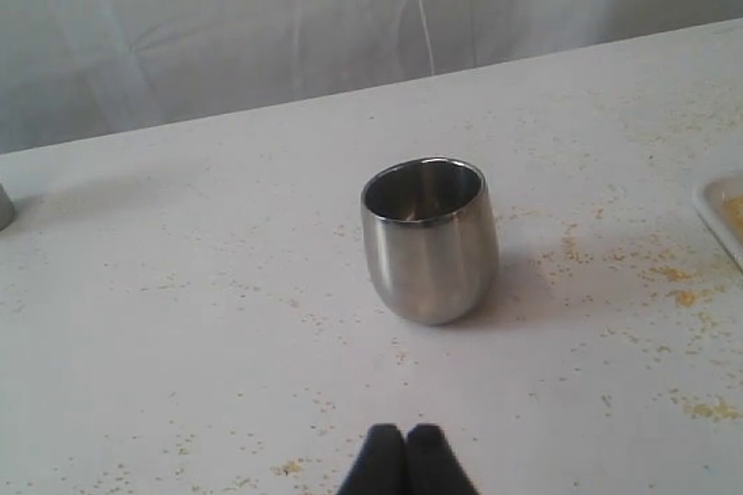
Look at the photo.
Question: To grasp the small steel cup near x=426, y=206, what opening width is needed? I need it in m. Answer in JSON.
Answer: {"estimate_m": 0.069}

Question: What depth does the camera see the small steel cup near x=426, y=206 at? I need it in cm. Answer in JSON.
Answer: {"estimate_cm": 39.1}

